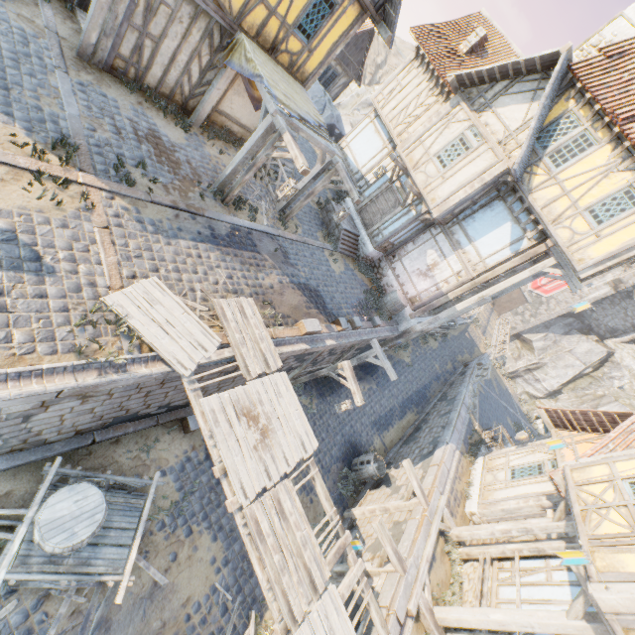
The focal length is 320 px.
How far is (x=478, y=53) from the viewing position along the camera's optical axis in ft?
48.3

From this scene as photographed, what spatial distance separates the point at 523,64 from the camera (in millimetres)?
11242

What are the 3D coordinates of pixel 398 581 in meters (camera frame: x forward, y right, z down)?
(7.82, 1.99, 6.51)

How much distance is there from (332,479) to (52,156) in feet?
41.6

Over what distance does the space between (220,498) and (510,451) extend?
40.8 feet

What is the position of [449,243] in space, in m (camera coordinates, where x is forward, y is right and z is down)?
(14.04, 5.86, -3.27)

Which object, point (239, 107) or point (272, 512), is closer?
point (272, 512)

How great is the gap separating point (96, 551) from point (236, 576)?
12.8 feet

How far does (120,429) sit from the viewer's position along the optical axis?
7.59m

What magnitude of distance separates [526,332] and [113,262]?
48.9 metres

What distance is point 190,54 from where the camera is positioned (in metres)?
9.09

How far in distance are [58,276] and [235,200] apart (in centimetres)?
575

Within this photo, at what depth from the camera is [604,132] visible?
1057cm

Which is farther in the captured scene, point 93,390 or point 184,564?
point 184,564

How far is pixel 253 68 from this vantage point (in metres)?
8.59

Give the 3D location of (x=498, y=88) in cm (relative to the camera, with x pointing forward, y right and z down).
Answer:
(1227, 700, -884)

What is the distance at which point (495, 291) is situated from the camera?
1291 cm

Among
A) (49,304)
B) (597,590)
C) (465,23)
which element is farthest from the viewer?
(465,23)

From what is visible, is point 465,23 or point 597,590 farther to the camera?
point 465,23

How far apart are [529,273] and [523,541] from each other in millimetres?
8996

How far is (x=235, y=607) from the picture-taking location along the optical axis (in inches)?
312

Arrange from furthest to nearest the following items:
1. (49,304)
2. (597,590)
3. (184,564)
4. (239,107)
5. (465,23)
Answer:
(465,23) → (239,107) → (184,564) → (597,590) → (49,304)

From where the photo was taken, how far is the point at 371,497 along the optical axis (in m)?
12.5
